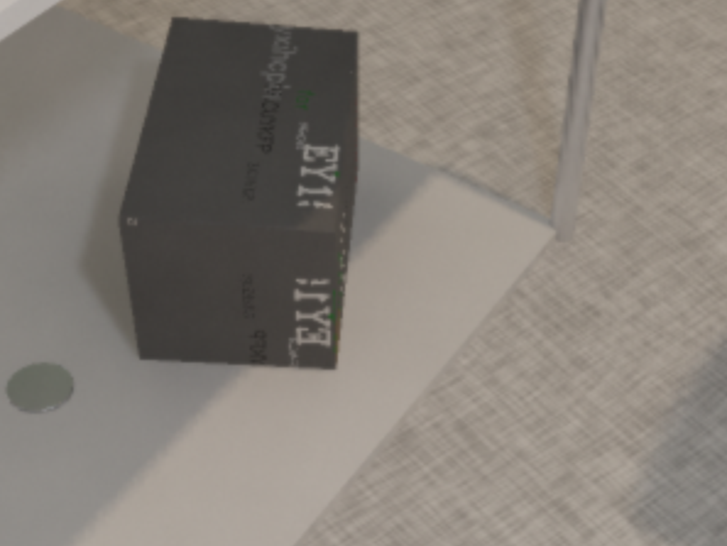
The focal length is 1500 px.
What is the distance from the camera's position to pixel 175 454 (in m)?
0.534

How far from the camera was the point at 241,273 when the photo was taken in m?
0.531

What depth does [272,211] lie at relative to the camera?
52.1 centimetres

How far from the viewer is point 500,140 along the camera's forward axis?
67.1 centimetres

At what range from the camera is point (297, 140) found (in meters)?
0.548

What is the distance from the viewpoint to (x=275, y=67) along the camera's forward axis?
0.579 meters

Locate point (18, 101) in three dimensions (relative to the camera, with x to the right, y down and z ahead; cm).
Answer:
(-14.4, -7.2, 67.4)

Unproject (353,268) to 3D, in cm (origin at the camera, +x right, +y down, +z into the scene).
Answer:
(-0.3, -0.2, 60.3)

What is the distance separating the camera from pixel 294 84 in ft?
1.876

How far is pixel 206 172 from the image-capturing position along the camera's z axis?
0.535 metres

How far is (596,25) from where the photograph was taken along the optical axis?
0.549 meters
